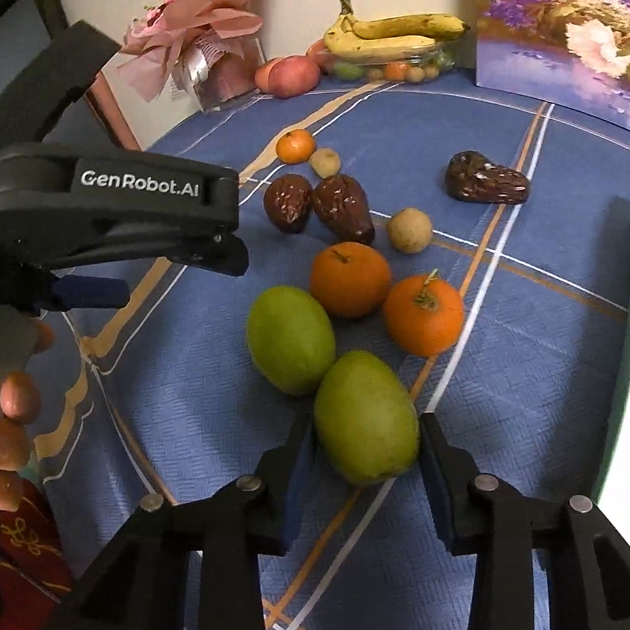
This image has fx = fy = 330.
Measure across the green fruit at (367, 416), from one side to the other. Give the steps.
Physical span ≈ 3.5 cm
Edges: (319, 440), (408, 396)
Span in pixels = √((408 − 319)² + (440 − 396)²) = 99 px
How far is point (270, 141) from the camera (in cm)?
29.6
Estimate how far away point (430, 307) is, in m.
0.129
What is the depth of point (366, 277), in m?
0.146
